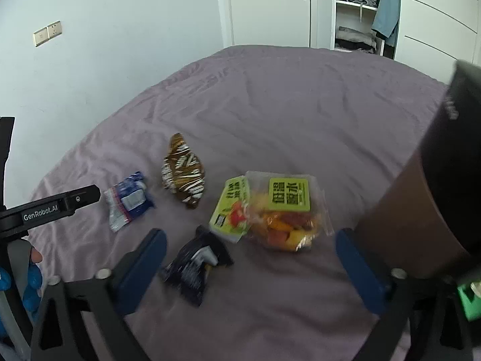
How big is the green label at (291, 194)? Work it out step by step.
Real size ≈ 3.8 cm
Edge pixels: (269, 194), (309, 194)
Size in pixels = 309 - 269 = 40 px
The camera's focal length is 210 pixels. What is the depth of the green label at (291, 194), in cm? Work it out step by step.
Depth = focal length · real size / size in pixels = 210 · 3.8 / 40 = 19.9 cm
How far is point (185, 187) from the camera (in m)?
0.240
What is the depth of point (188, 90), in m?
0.532
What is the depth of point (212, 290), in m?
0.176
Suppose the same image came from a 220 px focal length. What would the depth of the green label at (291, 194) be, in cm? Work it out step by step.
Depth = focal length · real size / size in pixels = 220 · 3.8 / 40 = 20.9 cm
